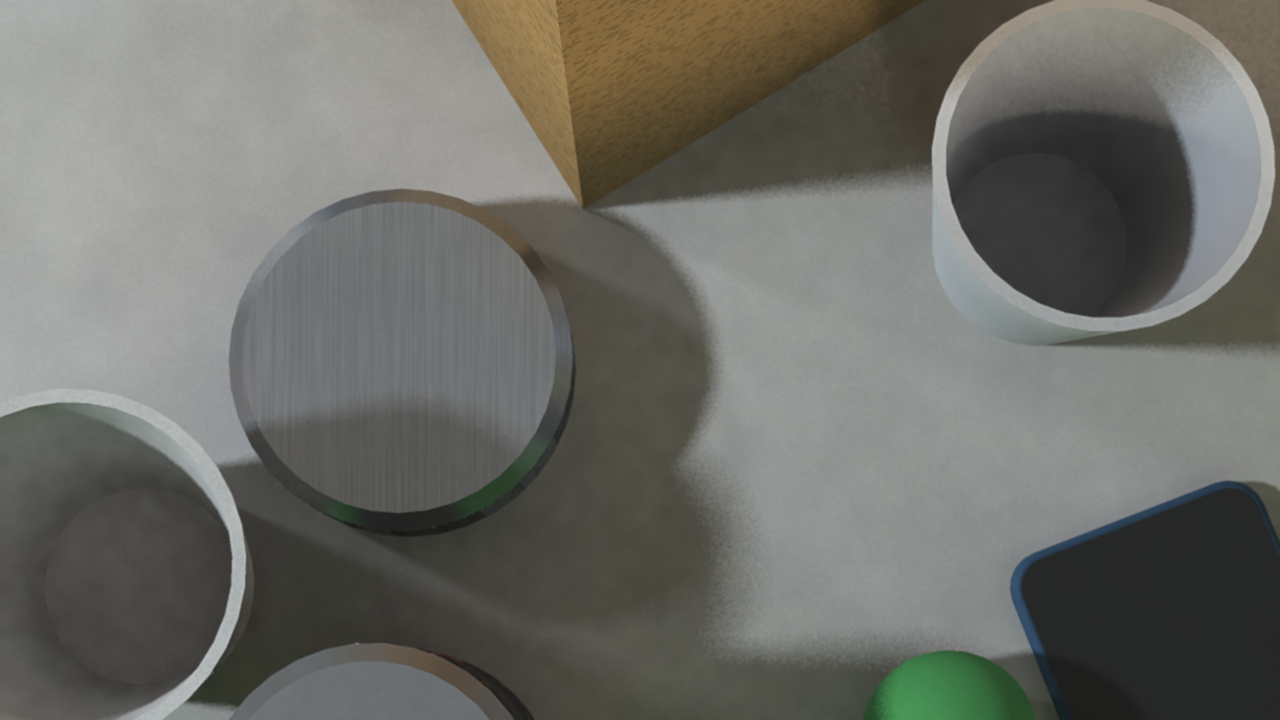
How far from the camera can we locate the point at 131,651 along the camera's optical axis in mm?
702

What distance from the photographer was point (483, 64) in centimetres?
72.5

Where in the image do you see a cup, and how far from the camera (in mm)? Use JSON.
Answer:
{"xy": [1096, 172], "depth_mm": 714}

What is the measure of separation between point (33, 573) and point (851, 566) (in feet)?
0.678

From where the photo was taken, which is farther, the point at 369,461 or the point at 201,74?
the point at 201,74

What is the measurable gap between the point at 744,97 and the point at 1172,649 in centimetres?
17.6

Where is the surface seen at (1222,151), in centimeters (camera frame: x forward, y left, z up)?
(63.3, -13.3, 4.8)

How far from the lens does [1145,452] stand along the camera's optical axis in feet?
2.335

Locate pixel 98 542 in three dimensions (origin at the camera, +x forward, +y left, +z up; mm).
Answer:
(706, 138, -46)

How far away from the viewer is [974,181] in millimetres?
716

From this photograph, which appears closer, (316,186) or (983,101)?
(983,101)

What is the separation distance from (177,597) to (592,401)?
117mm

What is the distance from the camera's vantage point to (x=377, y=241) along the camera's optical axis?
68.3 centimetres

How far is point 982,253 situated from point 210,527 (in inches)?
8.26

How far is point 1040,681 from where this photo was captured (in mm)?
704

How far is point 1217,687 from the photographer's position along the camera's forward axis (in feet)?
2.283

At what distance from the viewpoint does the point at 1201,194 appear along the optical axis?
0.651 m
